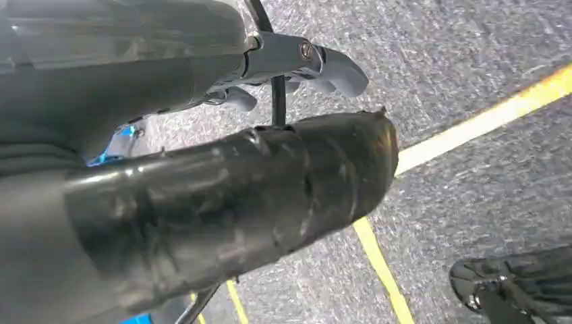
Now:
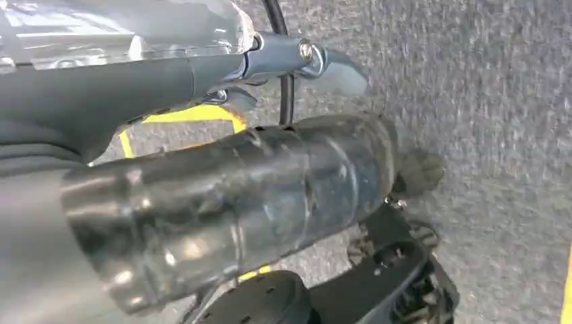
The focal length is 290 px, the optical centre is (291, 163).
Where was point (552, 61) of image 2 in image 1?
out of view
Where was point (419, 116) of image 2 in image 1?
[551, 196]
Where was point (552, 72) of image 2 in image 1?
out of view
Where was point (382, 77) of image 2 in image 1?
[503, 140]
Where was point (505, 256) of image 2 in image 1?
out of view
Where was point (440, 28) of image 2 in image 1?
out of view
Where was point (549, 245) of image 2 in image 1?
out of view
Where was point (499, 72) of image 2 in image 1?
out of view
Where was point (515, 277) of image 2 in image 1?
out of view
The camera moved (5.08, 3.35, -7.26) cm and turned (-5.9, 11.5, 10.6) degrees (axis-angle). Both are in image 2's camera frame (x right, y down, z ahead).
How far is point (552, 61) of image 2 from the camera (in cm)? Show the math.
Same point in image 1: out of view, so can't triangulate
Estimated depth ~ 50.3 cm
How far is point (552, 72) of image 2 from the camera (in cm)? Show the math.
Same point in image 1: out of view, so can't triangulate
Estimated depth ~ 50.8 cm
